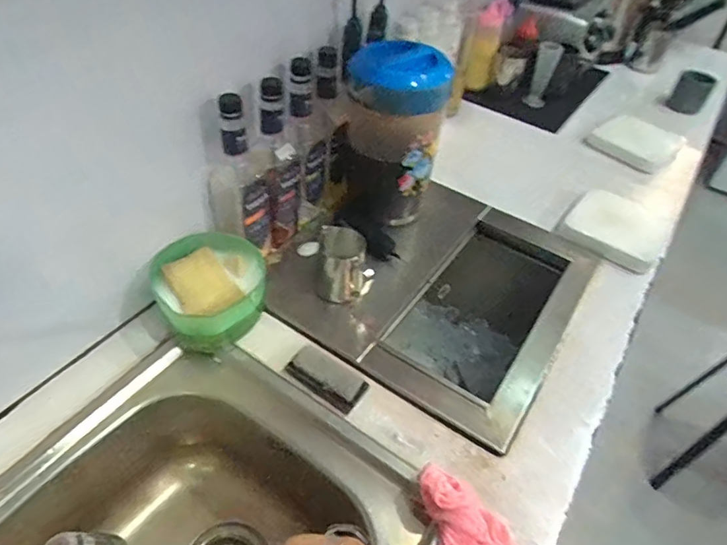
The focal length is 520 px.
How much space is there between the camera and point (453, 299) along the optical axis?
1.025 metres

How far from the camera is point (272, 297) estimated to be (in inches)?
29.25

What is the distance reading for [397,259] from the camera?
0.840m

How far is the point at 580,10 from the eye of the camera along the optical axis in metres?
1.254

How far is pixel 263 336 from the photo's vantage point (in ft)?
2.363

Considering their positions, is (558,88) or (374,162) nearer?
(374,162)

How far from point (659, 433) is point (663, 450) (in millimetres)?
87

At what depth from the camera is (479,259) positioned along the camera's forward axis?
0.954 m

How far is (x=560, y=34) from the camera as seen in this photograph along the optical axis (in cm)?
134.4

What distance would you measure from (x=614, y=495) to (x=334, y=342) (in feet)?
4.345

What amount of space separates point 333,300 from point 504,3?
2.844 ft

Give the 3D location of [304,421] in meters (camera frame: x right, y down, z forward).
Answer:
(-0.073, 0.181, 0.634)

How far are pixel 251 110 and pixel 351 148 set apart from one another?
17.3cm

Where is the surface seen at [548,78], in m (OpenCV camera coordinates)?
(0.434, -0.456, 1.237)

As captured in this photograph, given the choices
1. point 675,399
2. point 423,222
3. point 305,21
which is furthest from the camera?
point 675,399

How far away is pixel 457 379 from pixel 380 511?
44.6 cm

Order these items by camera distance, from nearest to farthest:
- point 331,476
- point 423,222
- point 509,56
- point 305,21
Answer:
1. point 331,476
2. point 305,21
3. point 423,222
4. point 509,56

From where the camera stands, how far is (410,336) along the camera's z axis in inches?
42.77

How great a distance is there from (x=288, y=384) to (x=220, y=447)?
0.133 metres

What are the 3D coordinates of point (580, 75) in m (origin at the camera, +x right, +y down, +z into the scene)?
(0.543, -0.495, 1.325)

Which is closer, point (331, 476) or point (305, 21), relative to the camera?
point (331, 476)

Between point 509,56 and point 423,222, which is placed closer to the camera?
point 423,222

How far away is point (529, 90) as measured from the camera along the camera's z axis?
124.7 centimetres
